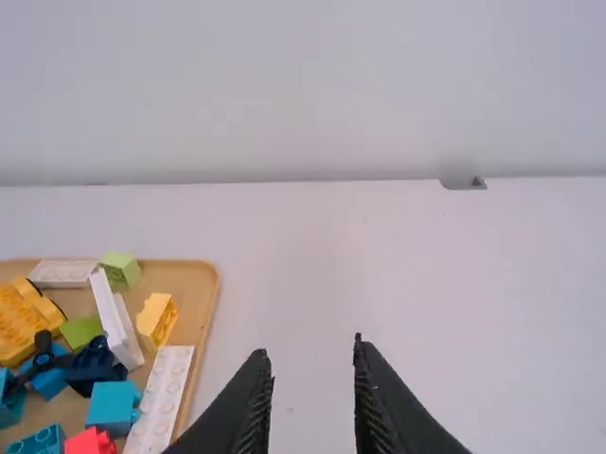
Vertical direction of the small yellow block at x=157, y=321 from the long white brick at x=164, y=397 in the frame: up
As seen in the photo, from the small yellow block at x=157, y=321 the gripper is off to the right.
Horizontal centring requires the long white brick at x=164, y=397 to move toward the right.
